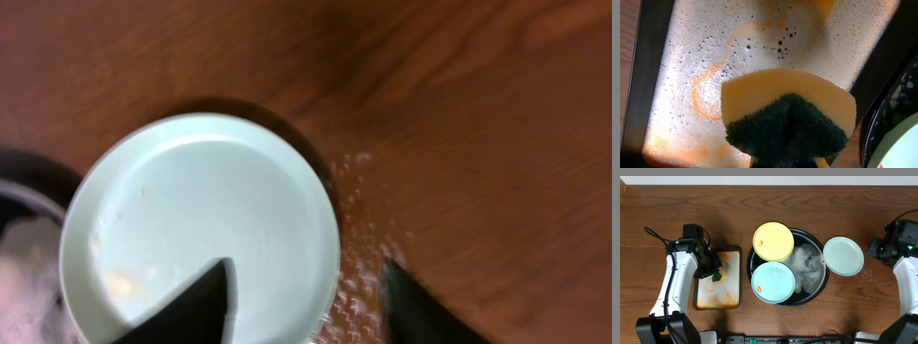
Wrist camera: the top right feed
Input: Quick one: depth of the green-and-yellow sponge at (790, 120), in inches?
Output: 2.6 in
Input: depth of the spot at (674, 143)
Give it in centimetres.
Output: 20.7 cm
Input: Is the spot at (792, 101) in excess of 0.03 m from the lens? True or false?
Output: true
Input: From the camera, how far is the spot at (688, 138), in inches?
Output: 8.1 in
